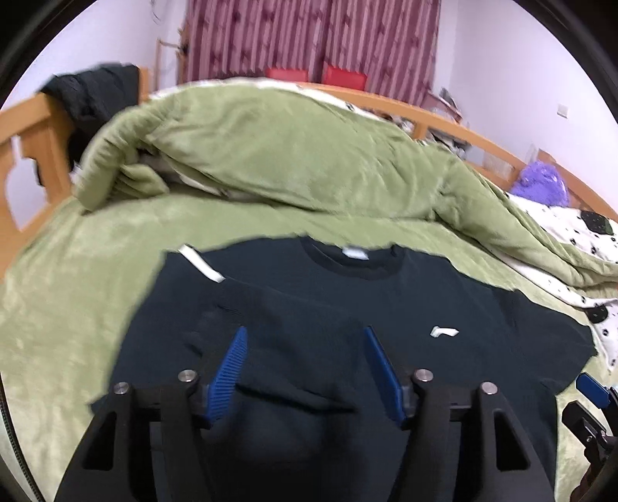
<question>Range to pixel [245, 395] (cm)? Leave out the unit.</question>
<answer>19.0</answer>
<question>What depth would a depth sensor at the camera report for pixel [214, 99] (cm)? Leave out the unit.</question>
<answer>40.0</answer>
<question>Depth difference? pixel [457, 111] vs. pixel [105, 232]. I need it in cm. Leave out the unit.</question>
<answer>99.6</answer>
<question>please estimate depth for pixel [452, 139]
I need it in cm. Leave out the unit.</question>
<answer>151.1</answer>
